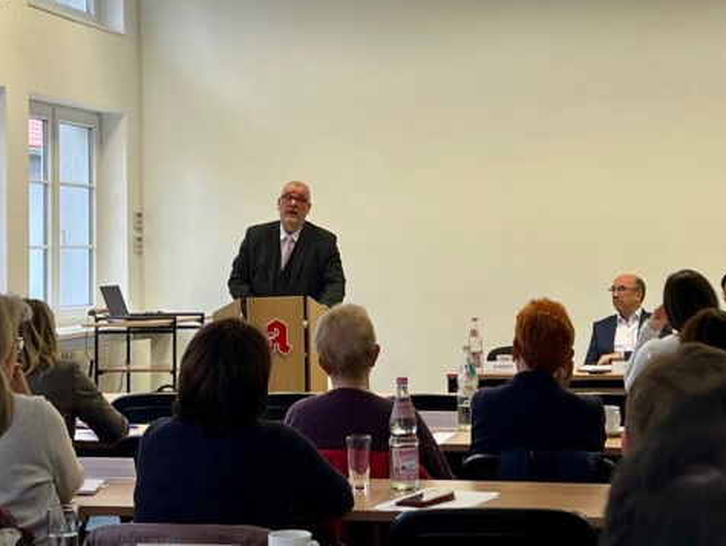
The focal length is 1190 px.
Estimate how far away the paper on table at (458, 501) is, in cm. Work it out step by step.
Endpoints: (375, 505), (497, 497)
Physical span ≈ 36.1 cm
Span in the image = √((497 - 375)² + (505 - 497)²) = 122 px
Depth = focal length · physical span / span in the image = 1190 · 36.1 / 122 = 352.1 cm
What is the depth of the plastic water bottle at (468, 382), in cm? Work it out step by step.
Endpoints: (468, 345), (465, 429)
Physical span ≈ 39.4 cm
Span in the image = √((468 - 465)² + (429 - 345)²) = 84 px
Depth = focal length · physical span / span in the image = 1190 · 39.4 / 84 = 558.2 cm
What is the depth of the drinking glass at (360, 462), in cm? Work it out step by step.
Endpoints: (358, 434), (358, 490)
Physical span ≈ 17.9 cm
Span in the image = 490 - 434 = 56 px
Depth = focal length · physical span / span in the image = 1190 · 17.9 / 56 = 380.4 cm
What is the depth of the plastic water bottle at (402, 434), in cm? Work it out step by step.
Endpoints: (402, 376), (405, 492)
Physical span ≈ 37.2 cm
Span in the image = √((405 - 402)² + (492 - 376)²) = 116 px
Depth = focal length · physical span / span in the image = 1190 · 37.2 / 116 = 381.6 cm
